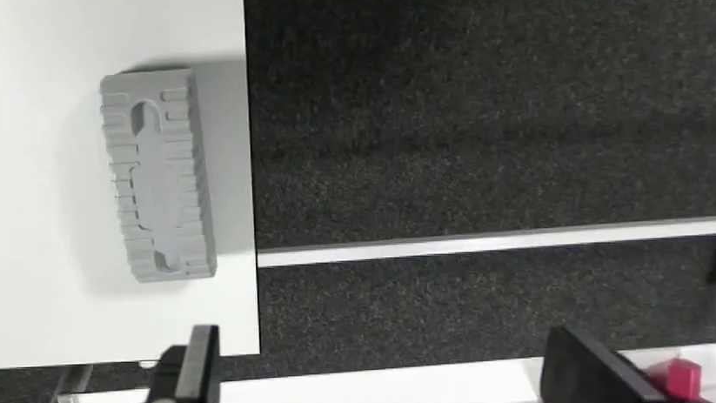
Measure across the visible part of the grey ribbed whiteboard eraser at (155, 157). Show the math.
Physical span ≈ 13.3 cm
Opposite edges: (145, 72), (171, 279)
Span in the image = √((171 − 145)² + (279 − 72)²) = 209 px
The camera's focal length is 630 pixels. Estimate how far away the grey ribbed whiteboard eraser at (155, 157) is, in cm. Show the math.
Distance from the camera = focal length × physical span / span in the image = 630 × 13.3 / 209 = 40.1 cm
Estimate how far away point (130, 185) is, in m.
0.387
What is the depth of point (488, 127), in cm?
129.0
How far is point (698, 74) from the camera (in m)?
1.253
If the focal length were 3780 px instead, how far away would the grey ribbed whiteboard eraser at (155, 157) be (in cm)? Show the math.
Distance from the camera = focal length × physical span / span in the image = 3780 × 13.3 / 209 = 240.5 cm
